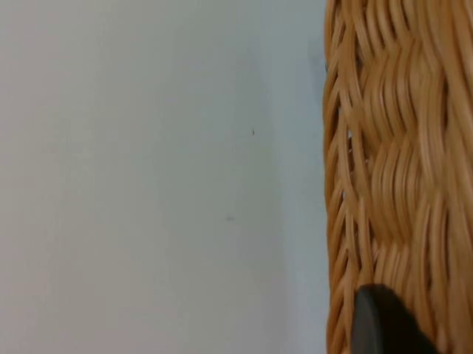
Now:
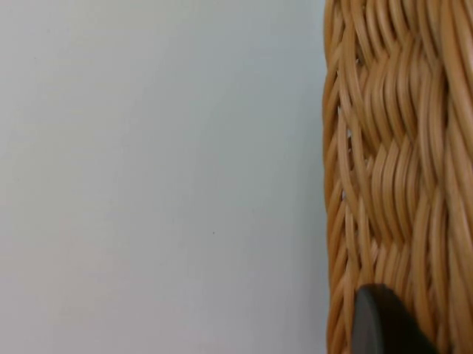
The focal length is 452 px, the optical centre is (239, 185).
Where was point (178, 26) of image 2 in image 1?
[25, 157]
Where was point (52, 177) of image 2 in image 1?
out of view
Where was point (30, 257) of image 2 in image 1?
out of view
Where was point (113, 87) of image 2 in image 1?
out of view
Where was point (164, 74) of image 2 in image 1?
[12, 209]
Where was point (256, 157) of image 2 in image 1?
[128, 267]
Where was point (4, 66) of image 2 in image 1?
out of view
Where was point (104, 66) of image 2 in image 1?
out of view
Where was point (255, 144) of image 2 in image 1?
[126, 255]
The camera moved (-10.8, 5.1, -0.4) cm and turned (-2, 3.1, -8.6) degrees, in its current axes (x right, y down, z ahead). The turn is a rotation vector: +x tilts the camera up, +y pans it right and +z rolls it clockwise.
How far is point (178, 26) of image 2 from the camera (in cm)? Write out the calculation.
In image 1: (25, 157)
Lens distortion: small
Without the rotation = (25, 157) rotated by (2, -3.1, 8.6) degrees = (1, 106)
Parallax in x = 1 - 178 = -177 px
Pixels from centre = 1 - 239 = -238 px
Depth = (focal length * move right - pixels from centre * move ahead) / parallax = (452 * (-10.8) - (-238) * (-0.4)) / (-177) = (-4881.6 - 95.2) / (-177) = -4976.8 / (-177) = 28.1 cm
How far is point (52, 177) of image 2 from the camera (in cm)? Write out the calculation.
In image 1: out of view, so can't triangulate
Depth ≈ 23.7 cm
